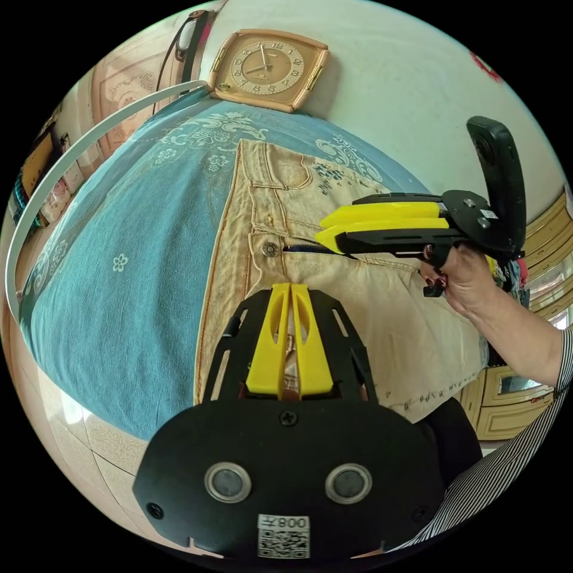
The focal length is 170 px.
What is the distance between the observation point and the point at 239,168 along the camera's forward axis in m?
0.26

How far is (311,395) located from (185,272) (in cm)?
19.7

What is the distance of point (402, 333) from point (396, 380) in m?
0.09

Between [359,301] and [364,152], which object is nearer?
[359,301]

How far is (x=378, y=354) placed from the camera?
9.11 inches

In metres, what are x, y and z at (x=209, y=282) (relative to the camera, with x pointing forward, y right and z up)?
(0.188, -0.096, 0.011)

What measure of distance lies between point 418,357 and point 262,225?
0.37m

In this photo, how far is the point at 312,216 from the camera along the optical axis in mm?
265

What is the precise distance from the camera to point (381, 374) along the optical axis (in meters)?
0.22

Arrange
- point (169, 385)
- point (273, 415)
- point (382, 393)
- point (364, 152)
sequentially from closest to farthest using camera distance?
point (273, 415), point (169, 385), point (382, 393), point (364, 152)

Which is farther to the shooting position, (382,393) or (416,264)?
(416,264)

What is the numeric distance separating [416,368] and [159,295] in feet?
1.43

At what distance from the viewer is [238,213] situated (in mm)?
229

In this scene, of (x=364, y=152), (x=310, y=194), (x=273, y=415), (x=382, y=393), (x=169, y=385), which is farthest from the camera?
(x=364, y=152)

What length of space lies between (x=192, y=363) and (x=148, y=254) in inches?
5.98

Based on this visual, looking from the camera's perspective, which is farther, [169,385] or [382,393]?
[382,393]

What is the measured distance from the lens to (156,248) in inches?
7.03

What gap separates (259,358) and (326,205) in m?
0.30

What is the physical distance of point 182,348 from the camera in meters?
0.16

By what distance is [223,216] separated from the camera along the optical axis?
0.726ft

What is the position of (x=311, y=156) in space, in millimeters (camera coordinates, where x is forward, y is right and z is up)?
(319, 54, 318)

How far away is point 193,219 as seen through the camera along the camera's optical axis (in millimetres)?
209

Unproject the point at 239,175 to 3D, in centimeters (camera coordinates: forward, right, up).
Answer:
(25.7, -9.1, 21.3)
